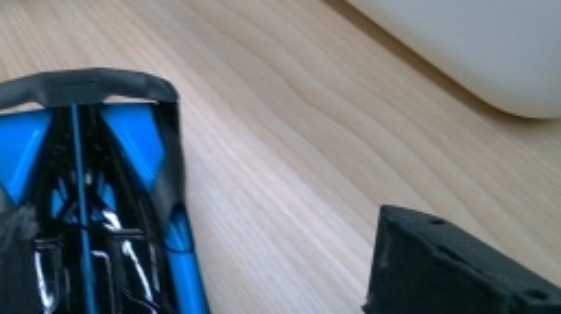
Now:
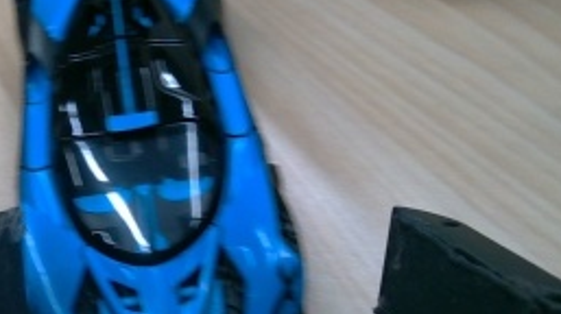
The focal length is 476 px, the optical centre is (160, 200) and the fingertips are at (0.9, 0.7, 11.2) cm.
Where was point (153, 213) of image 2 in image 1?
out of view
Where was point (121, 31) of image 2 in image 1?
[84, 220]
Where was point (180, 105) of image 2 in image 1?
[141, 312]
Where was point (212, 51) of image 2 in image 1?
[174, 227]
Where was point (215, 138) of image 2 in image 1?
out of view
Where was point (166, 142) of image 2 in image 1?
out of view
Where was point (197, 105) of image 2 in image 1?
[158, 312]
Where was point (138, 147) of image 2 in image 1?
out of view
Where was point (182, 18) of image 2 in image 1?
[145, 186]
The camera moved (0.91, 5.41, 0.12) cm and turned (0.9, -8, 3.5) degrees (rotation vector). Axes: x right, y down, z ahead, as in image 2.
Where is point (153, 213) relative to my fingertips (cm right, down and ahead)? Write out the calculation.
In image 1: out of view, so can't triangulate
Estimated depth ~ 11.4 cm
Right of the camera = (x - centre x) * depth / focal length = (153 - 160) * 11.4 / 476 = -0.2 cm
Down from the camera = (y - centre y) * depth / focal length = (213 - 200) * 11.4 / 476 = 0.3 cm
Offset = (right, down, depth) - fingertips = (-0.2, 0.3, 11.4) - (0.9, 0.7, 11.2) = (-1.1, -0.4, 0.2) cm
If I closed now, would that point be between the fingertips? yes
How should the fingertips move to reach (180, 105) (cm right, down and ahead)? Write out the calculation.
In image 1: (141, 312)
Lens distortion: small
Corrected for the turn = (141, 312) rotated by (-0.9, 8, -3.5) degrees = (215, 319)
Shift in y = 319 - 105 = 214 px
Pixels from centre = 319 - 200 = 119 px
Depth = (focal length * move down - pixels from centre * move ahead) / shift = (476 * 5.41 - 119 * 0.12) / 214 = (2575.16 - 14.28) / 214 = 2560.88 / 214 = 12.0 cm
Right of the camera = (x - centre x) * depth / focal length = (180 - 160) * 12.0 / 476 = 0.5 cm
Down from the camera = (y - centre y) * depth / focal length = (105 - 200) * 12.0 / 476 = -2.4 cm
Offset = (right, down, depth) - fingertips = (0.5, -2.4, 12.0) - (0.9, 0.7, 11.2) = (-0.4, -3.1, 0.8) cm
If I closed now, would that point be between the fingertips? no
